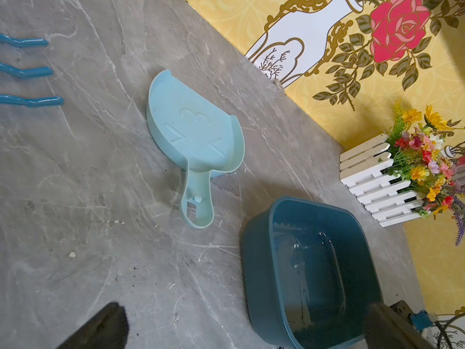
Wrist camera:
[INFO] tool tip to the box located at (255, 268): 20.6 cm
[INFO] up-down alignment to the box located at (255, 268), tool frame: 13.6 cm down
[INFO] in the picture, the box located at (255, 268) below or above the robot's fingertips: above
